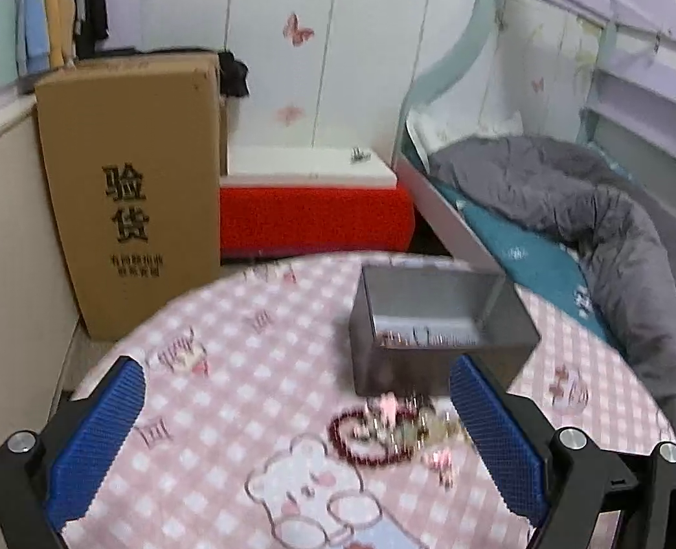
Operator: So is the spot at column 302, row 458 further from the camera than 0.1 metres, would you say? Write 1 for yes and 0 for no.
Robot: 1
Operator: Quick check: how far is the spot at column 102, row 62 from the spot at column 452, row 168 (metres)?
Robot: 1.195
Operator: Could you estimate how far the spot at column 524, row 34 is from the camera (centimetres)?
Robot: 148.1
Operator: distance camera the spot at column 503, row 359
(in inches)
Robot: 11.5
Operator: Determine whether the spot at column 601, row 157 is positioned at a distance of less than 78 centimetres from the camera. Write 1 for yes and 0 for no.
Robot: 0
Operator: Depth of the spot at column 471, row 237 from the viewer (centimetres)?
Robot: 120.9
